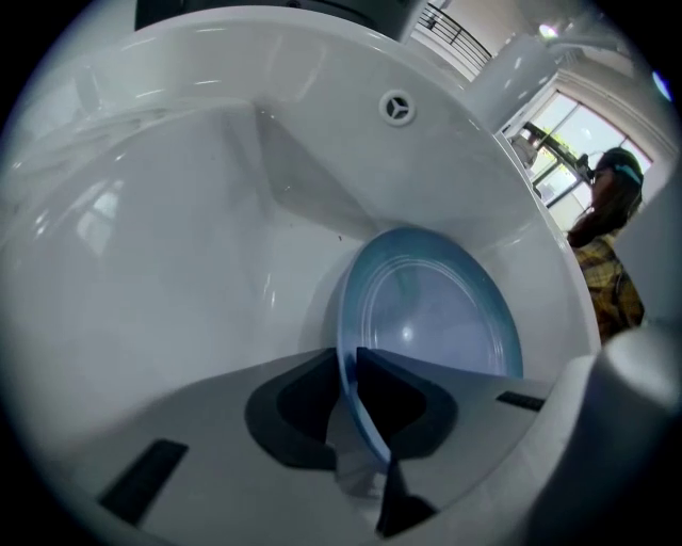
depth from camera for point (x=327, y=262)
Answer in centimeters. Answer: about 14.1cm
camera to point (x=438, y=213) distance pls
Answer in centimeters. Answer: about 15.6cm
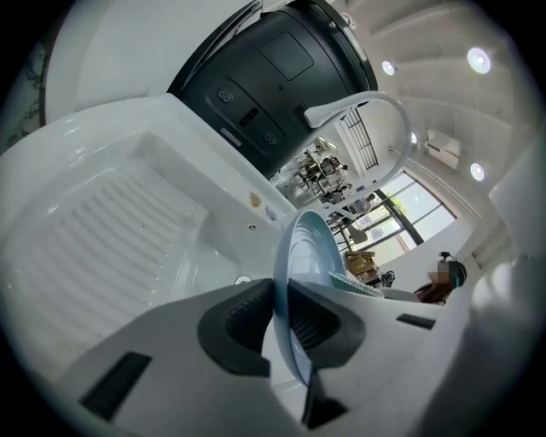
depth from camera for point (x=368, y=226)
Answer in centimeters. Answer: about 441.8cm
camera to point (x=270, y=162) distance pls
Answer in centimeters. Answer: about 55.1cm
